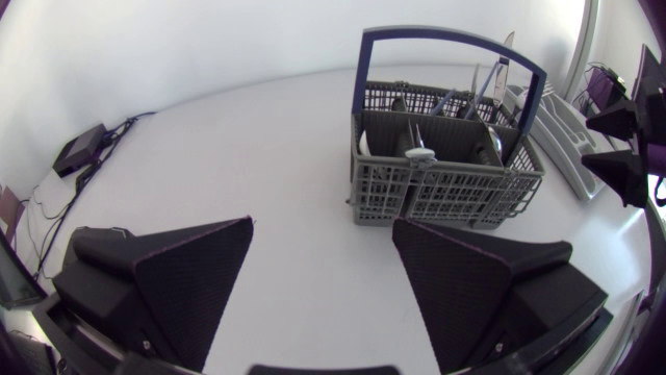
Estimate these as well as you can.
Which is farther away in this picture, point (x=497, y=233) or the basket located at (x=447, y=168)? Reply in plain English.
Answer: Between point (x=497, y=233) and the basket located at (x=447, y=168), the greater distance from the camera belongs to point (x=497, y=233).
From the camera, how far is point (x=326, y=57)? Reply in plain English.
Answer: Point (x=326, y=57) sits 57.3 centimetres from the camera.
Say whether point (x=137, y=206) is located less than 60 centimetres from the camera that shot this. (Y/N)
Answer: Y
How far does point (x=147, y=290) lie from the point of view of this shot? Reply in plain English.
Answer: The distance between the lens and point (x=147, y=290) is 4.0 centimetres.
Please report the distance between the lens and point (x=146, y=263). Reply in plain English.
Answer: Point (x=146, y=263) sits 4.2 centimetres from the camera.
